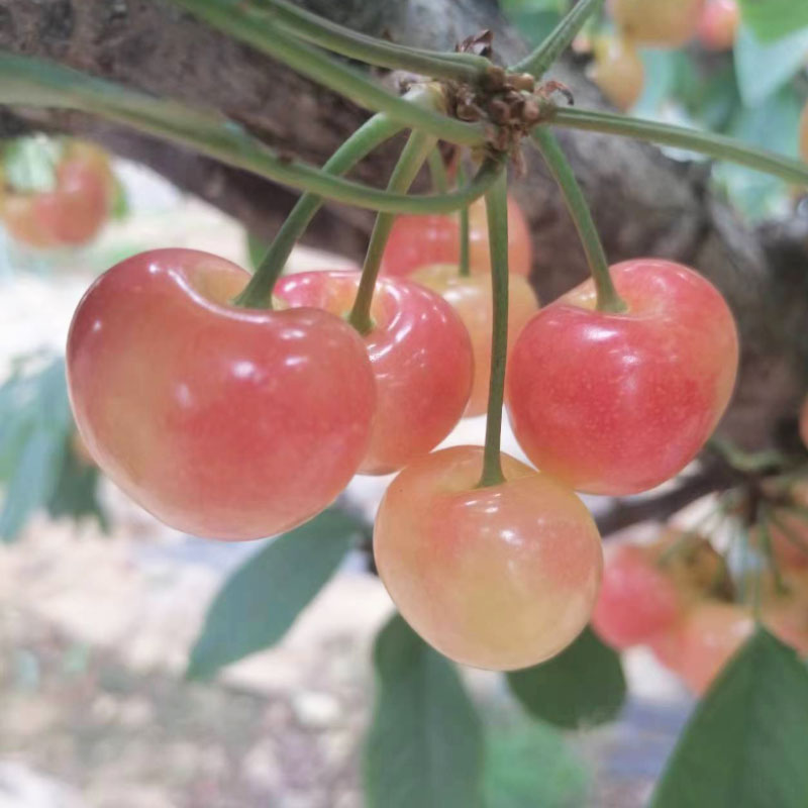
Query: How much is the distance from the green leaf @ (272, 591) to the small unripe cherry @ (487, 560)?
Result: 5.2 in.
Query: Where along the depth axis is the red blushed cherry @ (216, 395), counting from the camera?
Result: 4.1 in.
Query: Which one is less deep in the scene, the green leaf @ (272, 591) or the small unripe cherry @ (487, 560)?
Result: The small unripe cherry.
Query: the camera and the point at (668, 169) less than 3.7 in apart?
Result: No.
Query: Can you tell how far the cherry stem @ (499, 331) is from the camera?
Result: 4.7 in.
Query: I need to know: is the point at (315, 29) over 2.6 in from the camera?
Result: Yes.
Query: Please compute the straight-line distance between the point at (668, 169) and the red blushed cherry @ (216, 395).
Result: 5.1 in.
